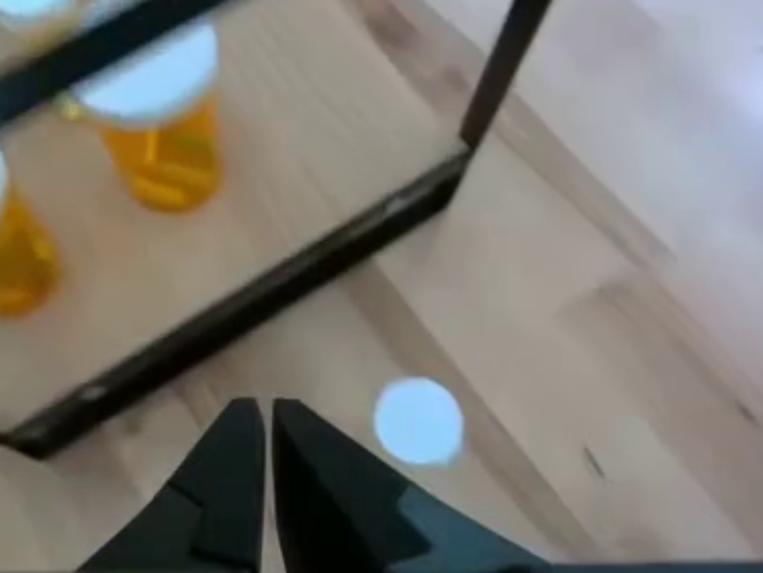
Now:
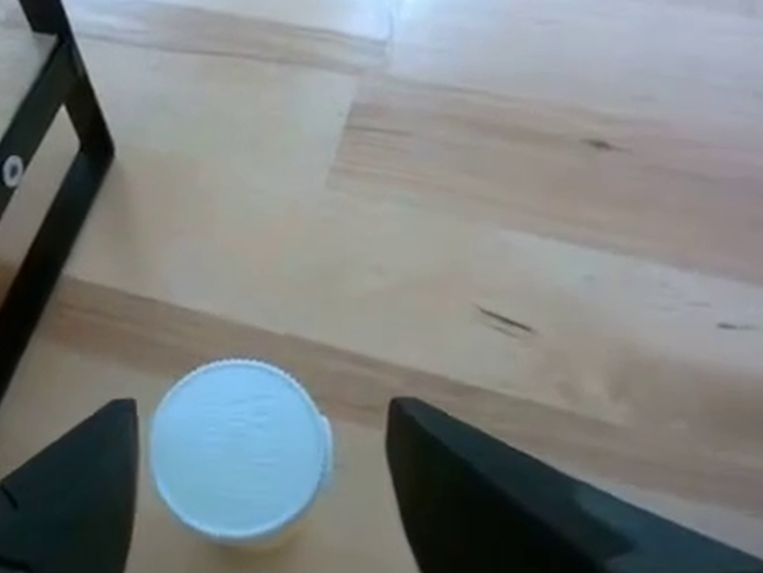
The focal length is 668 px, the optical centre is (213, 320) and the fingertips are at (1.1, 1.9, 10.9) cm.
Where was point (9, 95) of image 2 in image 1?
[420, 161]
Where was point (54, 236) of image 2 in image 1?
[380, 235]
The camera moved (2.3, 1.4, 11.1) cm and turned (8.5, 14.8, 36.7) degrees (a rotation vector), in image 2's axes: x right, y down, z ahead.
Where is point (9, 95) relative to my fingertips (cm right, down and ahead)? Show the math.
Match in image 1: (420, 161)
Lens distortion: small
Without the rotation = (420, 161) rotated by (-8.5, -14.8, -36.7) degrees = (152, 226)
Parallax in x = 152 − 9 = 143 px
Pixels from centre = 152 − 213 = -61 px
Depth = (focal length × move right − pixels from centre × move ahead) ÷ parallax = (668 × 2.3 − (-61) × 11.1) ÷ 143 = (1536.4 − (-677.1)) ÷ 143 = 2213.5 ÷ 143 = 15.5 cm
Right of the camera = (x − centre x) × depth ÷ focal length = (9 − 213) × 15.5 ÷ 668 = -4.7 cm
Down from the camera = (y − centre y) × depth ÷ focal length = (95 − 320) × 15.5 ÷ 668 = -5.2 cm
Offset = (right, down, depth) − fingertips = (-4.7, -5.2, 15.5) − (1.1, 1.9, 10.9) = (-5.8, -7.1, 4.6) cm
Would closing now pinch that exact spot? no
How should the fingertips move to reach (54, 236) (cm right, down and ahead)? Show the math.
Match in image 1: (380, 235)
Lens distortion: small
Without the rotation = (380, 235) rotated by (-8.5, -14.8, -36.7) degrees = (164, 302)
Parallax in x = 164 − 54 = 110 px
Pixels from centre = 164 − 213 = -49 px
Depth = (focal length × move right − pixels from centre × move ahead) ÷ parallax = (668 × 2.3 − (-49) × 11.1) ÷ 110 = (1536.4 − (-543.9)) ÷ 110 = 2080.3 ÷ 110 = 18.9 cm
Right of the camera = (x − centre x) × depth ÷ focal length = (54 − 213) × 18.9 ÷ 668 = -4.5 cm
Down from the camera = (y − centre y) × depth ÷ focal length = (236 − 320) × 18.9 ÷ 668 = -2.4 cm
Offset = (right, down, depth) − fingertips = (-4.5, -2.4, 18.9) − (1.1, 1.9, 10.9) = (-5.6, -4.3, 8.0) cm
Would closing now pinch that exact spot? no
